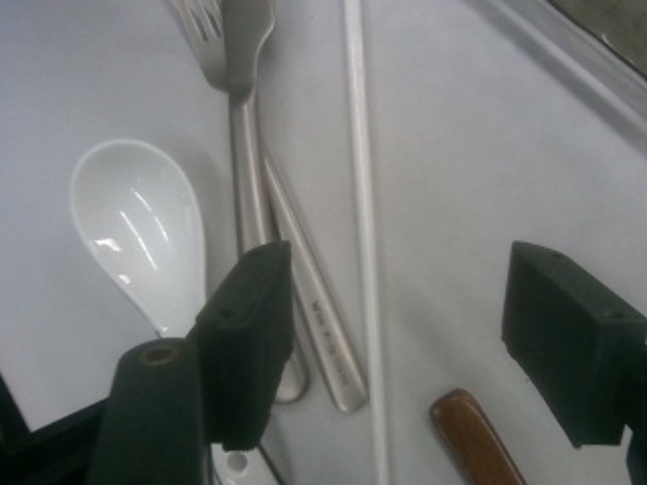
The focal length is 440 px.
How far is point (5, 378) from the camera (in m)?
0.16
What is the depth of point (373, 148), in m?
0.17
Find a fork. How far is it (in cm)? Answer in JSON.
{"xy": [219, 27], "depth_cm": 18.5}
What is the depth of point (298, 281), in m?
0.16
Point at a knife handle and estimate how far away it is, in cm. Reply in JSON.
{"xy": [466, 429], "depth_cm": 14.0}
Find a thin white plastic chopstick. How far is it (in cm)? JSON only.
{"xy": [360, 146], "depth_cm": 17.0}
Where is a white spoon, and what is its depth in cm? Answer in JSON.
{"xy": [132, 197], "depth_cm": 15.5}
